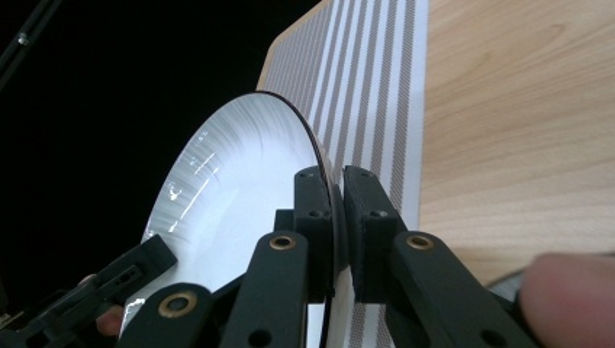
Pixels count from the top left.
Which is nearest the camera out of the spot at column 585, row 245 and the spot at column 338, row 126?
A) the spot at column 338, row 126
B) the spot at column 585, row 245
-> B)
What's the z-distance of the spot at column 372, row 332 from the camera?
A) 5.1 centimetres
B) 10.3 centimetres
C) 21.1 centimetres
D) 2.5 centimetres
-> C)
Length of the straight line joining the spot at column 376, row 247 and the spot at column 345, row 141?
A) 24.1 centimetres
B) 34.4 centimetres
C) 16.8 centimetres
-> A)
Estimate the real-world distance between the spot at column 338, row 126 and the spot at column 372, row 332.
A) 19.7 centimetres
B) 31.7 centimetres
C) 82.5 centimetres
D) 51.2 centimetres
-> A)
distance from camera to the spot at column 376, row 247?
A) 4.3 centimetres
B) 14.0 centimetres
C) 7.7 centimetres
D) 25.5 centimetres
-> C)
